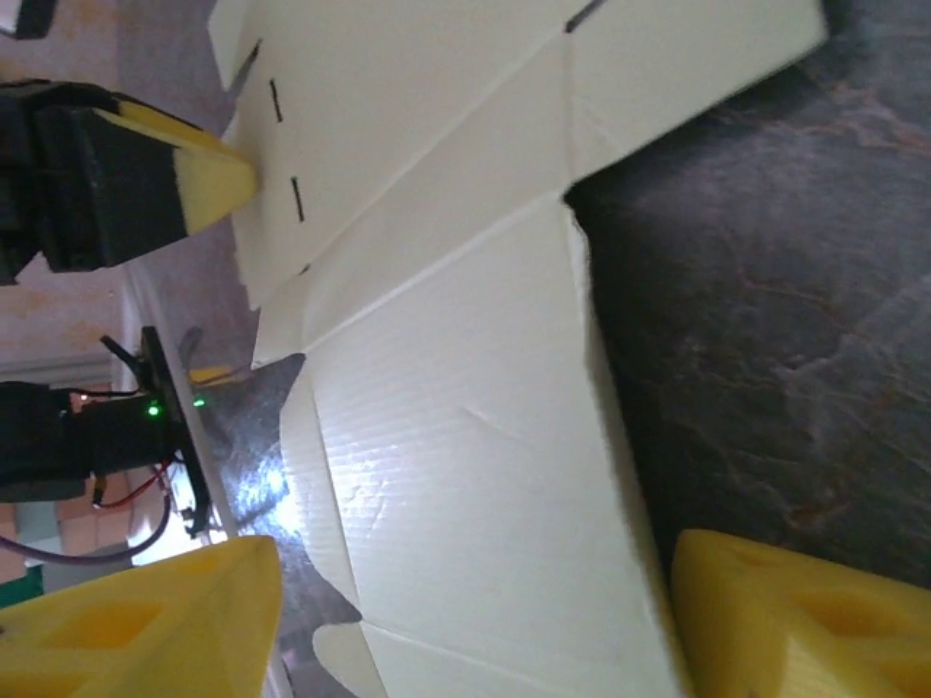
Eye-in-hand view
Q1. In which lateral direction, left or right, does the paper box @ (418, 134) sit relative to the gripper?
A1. left

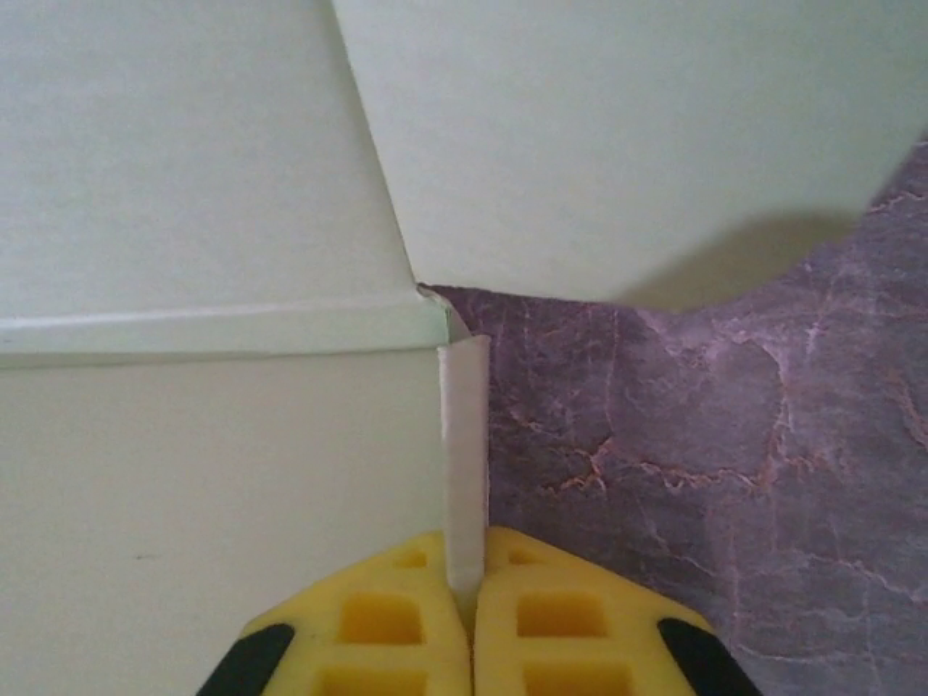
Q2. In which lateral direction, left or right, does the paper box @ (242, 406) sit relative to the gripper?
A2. left

